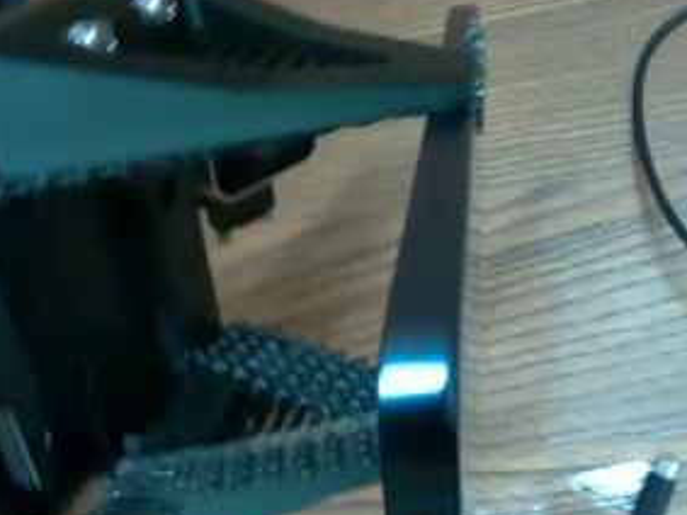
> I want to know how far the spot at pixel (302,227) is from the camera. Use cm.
39.2 centimetres
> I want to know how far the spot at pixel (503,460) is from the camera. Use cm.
32.8 centimetres
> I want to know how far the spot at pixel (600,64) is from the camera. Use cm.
36.9 centimetres
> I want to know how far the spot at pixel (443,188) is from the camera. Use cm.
10.1 centimetres
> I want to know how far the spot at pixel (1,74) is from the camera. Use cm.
12.6 centimetres
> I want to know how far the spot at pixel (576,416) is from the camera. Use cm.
32.4 centimetres
